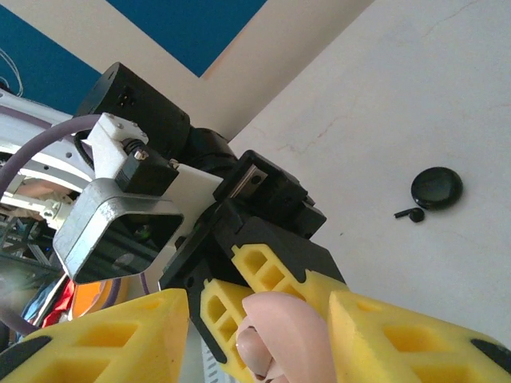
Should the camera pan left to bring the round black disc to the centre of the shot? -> No.
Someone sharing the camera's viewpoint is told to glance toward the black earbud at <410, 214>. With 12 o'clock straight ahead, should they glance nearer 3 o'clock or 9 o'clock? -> 3 o'clock.
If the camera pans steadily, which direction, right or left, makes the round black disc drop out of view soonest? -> Left.
